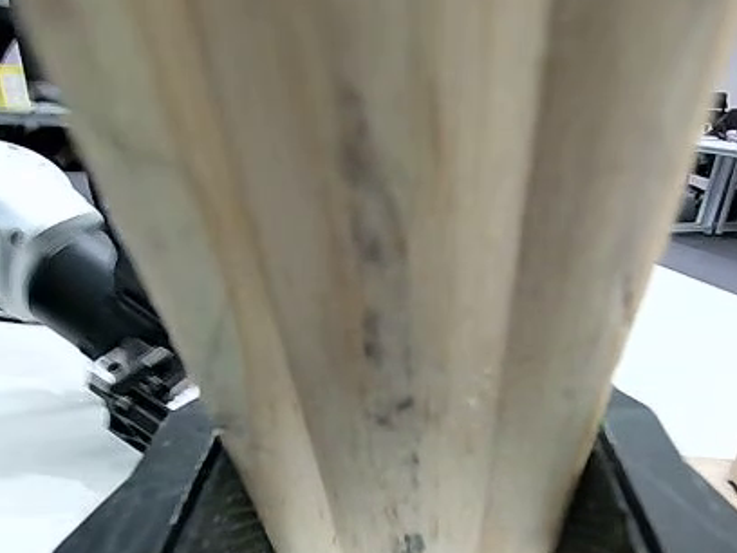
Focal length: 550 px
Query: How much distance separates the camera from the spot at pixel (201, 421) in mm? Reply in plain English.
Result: Its depth is about 71 millimeters.
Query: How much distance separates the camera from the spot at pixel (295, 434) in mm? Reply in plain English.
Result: Its depth is about 58 millimeters.
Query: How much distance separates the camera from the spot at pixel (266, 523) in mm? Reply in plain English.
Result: Its depth is about 70 millimeters.
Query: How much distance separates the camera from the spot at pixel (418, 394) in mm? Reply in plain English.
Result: Its depth is about 53 millimeters.
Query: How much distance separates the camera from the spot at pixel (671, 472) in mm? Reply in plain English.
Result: Its depth is about 57 millimeters.
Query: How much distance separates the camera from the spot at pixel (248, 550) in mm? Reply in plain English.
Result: Its depth is about 67 millimeters.
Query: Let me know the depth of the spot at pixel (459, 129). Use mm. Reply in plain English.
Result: I'd estimate 40 millimeters.
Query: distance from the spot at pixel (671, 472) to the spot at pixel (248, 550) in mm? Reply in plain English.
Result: Around 52 millimeters, point to point.
